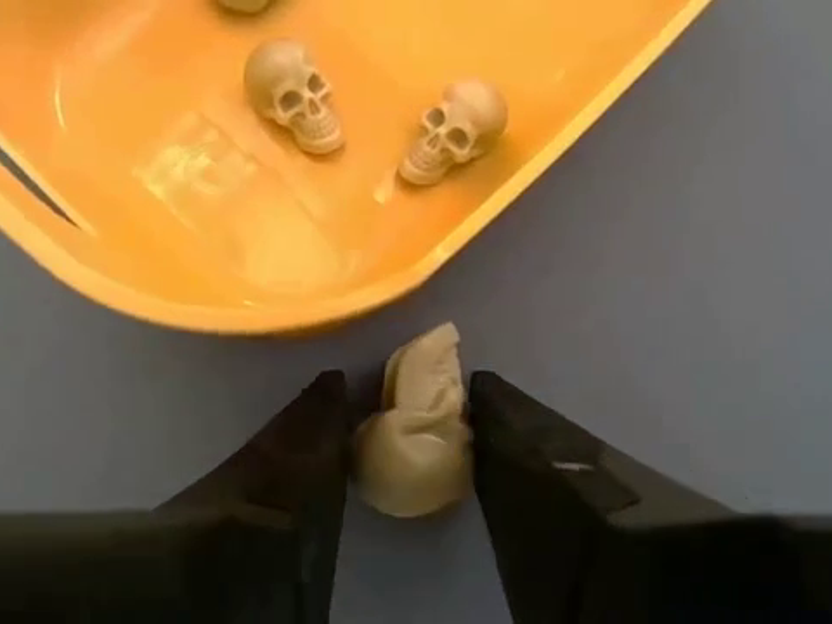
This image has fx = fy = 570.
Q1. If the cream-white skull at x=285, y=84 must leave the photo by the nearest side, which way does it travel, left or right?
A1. left

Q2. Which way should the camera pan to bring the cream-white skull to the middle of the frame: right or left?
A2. left

